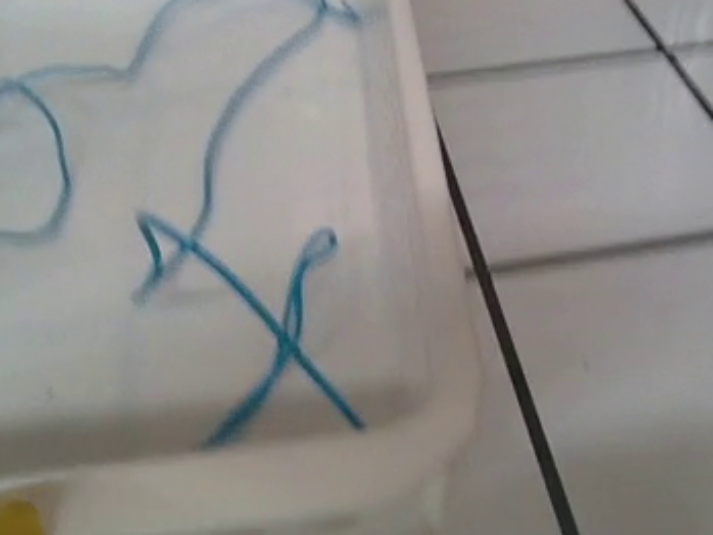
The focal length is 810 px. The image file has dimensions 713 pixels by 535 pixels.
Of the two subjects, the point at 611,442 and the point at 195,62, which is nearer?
the point at 611,442

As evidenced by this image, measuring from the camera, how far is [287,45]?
31.5 centimetres

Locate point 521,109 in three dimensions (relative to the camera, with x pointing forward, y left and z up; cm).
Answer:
(28.8, -6.0, 5.8)

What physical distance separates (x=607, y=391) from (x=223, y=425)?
98mm

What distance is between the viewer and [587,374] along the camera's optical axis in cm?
20.9

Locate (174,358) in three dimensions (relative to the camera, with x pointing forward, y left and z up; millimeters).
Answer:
(220, 48, -24)

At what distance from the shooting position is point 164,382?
21.4 cm

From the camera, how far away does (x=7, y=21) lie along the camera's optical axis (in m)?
0.339

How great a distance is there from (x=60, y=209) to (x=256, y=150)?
65 millimetres

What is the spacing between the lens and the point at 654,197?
9.94 inches

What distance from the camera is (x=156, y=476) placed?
106mm

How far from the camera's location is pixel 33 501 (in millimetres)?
104

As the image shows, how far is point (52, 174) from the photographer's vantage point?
10.78 inches

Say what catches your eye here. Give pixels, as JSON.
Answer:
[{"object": "blue cable", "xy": [17, 154]}]

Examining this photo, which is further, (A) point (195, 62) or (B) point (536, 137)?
(A) point (195, 62)

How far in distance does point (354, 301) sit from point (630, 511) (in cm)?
9.1

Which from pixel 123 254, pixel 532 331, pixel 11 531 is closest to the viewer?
pixel 11 531

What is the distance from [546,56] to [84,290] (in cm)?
19.1
